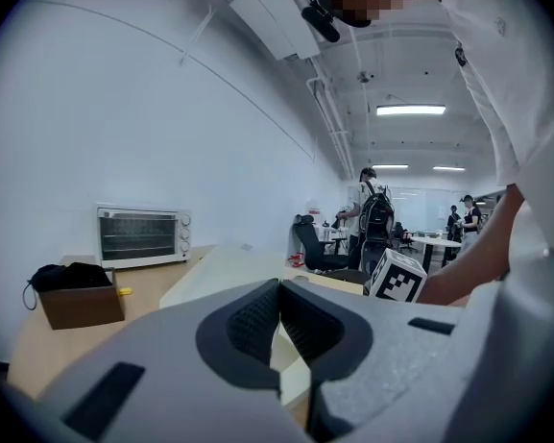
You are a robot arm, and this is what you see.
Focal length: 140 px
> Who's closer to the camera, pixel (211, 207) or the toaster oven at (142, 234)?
The toaster oven at (142, 234)
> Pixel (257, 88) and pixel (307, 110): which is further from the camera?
Pixel (307, 110)
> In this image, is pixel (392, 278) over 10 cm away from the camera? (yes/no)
Yes
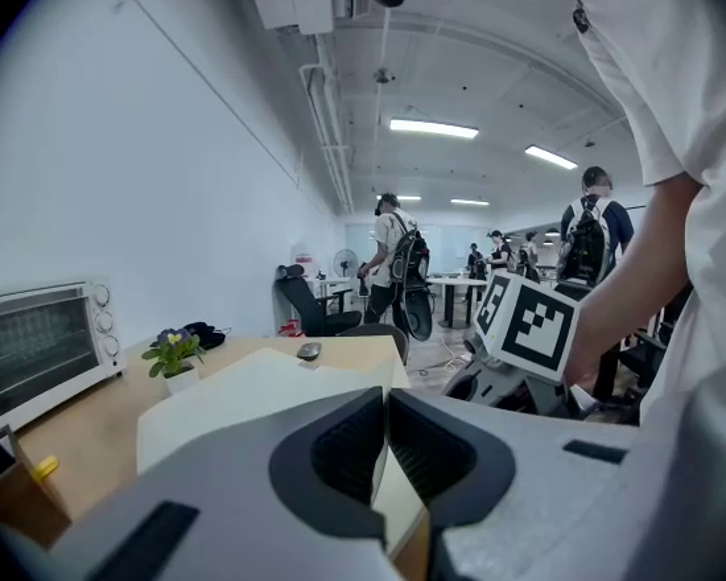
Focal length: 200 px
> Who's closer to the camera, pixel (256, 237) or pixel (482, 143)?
Pixel (256, 237)
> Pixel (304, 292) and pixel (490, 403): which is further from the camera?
Pixel (304, 292)
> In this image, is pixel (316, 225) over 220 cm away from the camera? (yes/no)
Yes
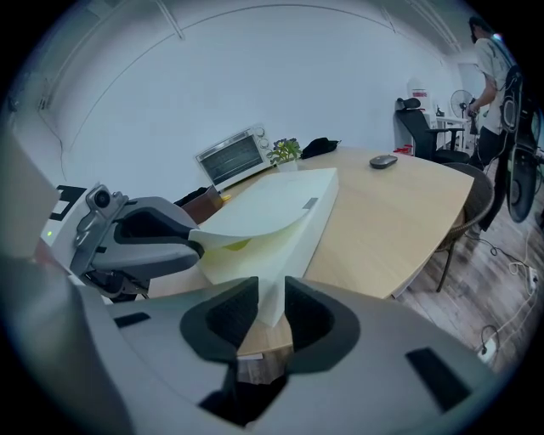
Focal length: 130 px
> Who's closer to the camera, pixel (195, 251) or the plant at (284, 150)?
Pixel (195, 251)
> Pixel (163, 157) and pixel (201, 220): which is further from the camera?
Pixel (163, 157)
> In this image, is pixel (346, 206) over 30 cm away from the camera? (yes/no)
No
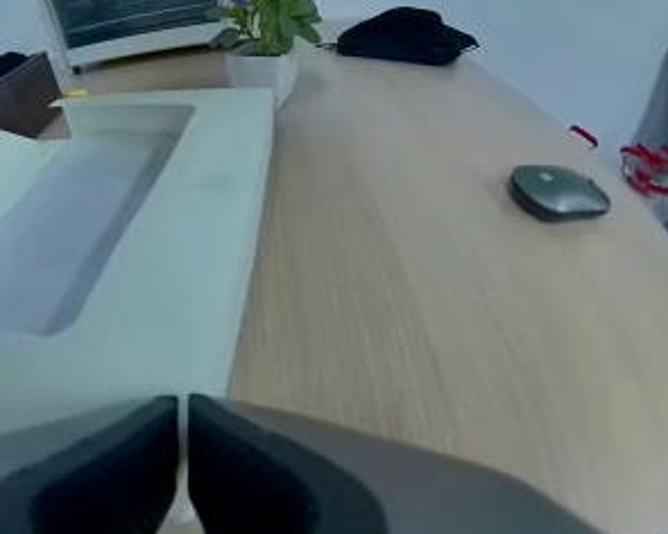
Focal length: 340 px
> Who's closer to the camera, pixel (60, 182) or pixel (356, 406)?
Pixel (356, 406)
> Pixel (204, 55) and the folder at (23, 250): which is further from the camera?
Pixel (204, 55)
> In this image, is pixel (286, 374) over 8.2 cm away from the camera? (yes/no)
Yes
